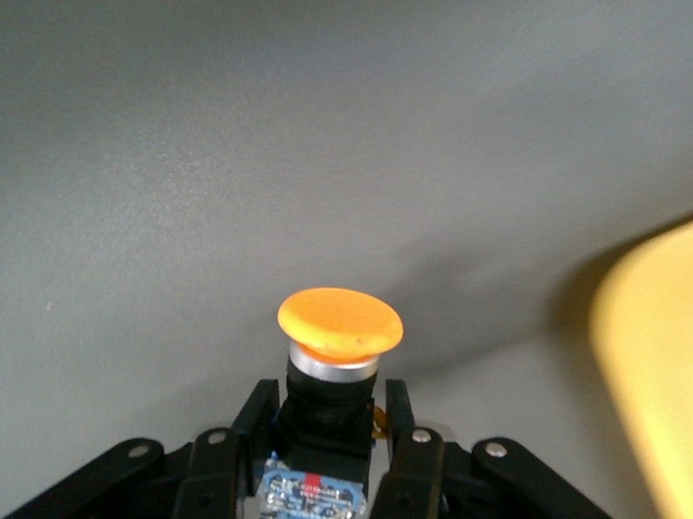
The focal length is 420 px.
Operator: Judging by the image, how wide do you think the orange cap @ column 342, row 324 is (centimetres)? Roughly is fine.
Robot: 4
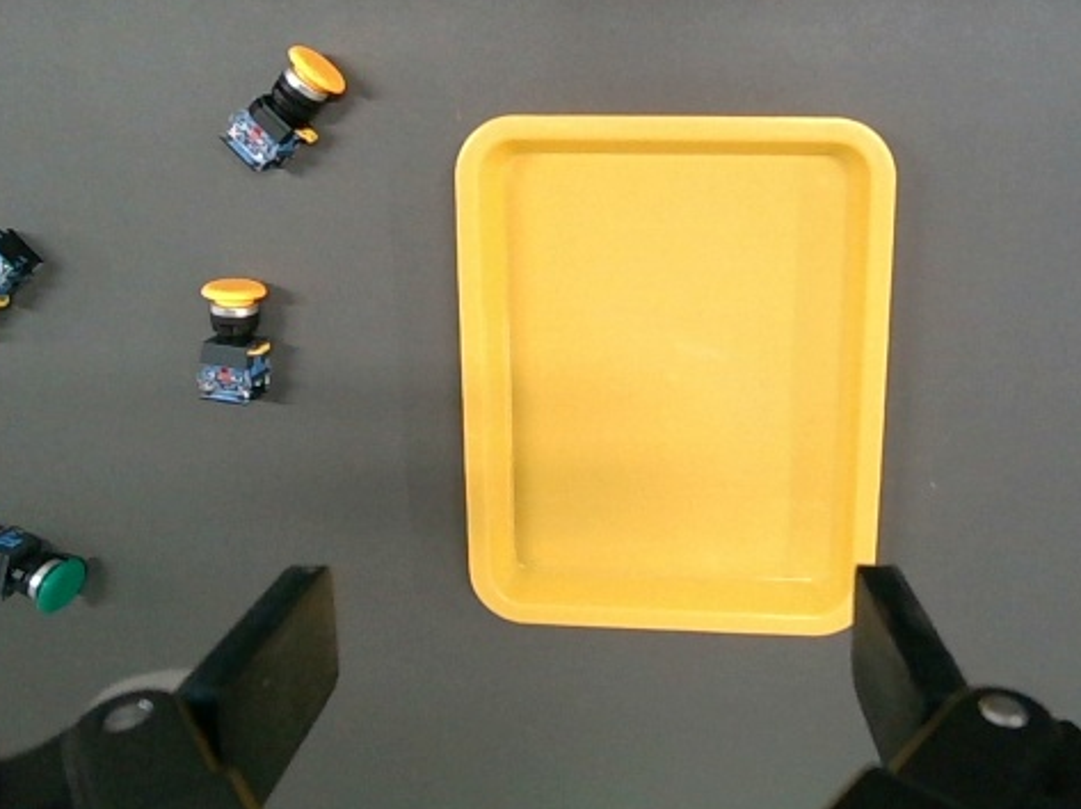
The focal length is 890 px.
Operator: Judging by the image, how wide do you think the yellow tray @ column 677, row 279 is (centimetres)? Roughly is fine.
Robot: 26
